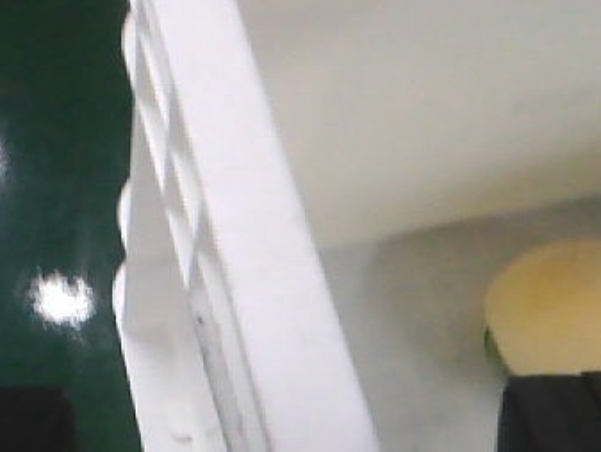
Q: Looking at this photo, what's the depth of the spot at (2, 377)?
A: 13.4 inches.
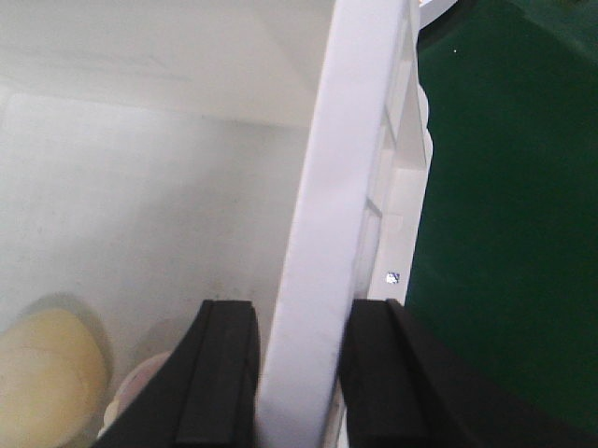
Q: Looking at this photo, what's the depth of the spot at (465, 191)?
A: 15.0 inches.
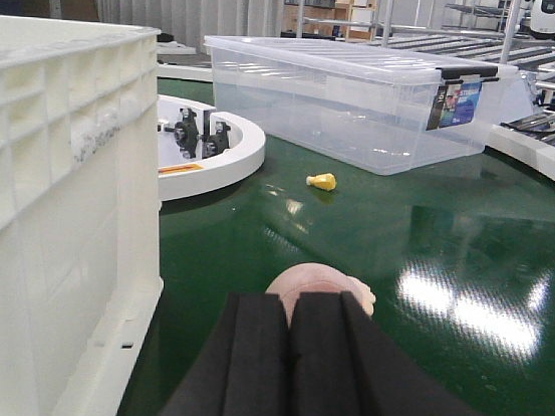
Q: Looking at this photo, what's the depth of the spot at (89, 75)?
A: 9.8 inches.
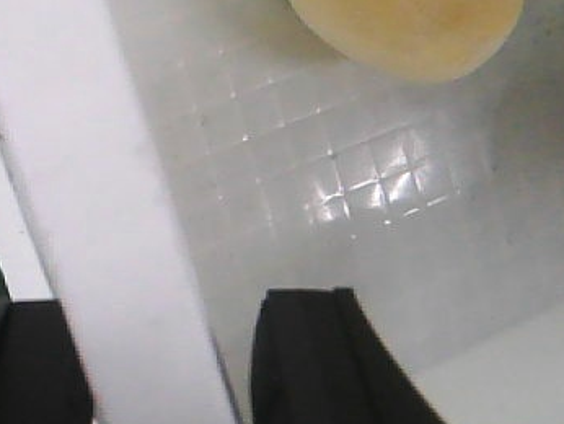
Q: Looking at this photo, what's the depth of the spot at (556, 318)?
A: 14.6 inches.
